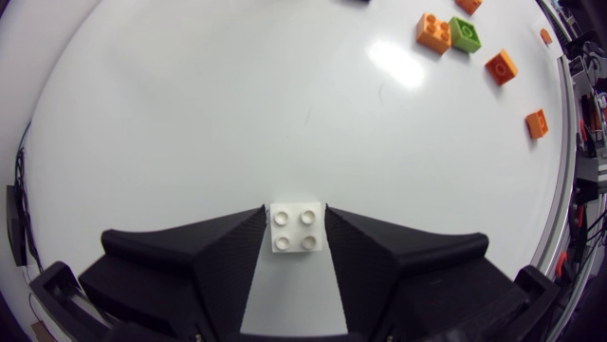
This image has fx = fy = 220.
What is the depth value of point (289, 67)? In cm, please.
16.4cm

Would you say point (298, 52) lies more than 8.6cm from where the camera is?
yep

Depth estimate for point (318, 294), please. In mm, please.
137mm

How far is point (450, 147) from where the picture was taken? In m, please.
0.147m

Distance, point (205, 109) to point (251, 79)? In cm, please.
4.5cm

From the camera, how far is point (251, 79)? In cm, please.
16.4cm

